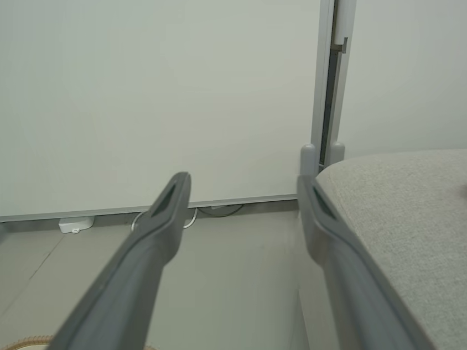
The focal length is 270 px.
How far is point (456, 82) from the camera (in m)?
0.660
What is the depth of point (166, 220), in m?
0.080
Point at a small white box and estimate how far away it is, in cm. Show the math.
Pixel: (72, 225)
Edge pixels: (60, 226), (93, 223)
Span in the image = sqrt((93 - 60)^2 + (226 - 223)^2) = 33 px
True span: about 9.7 cm
Depth = focal length * true span / span in the image = 270 * 9.7 / 33 = 79.4 cm
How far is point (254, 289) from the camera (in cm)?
63.5
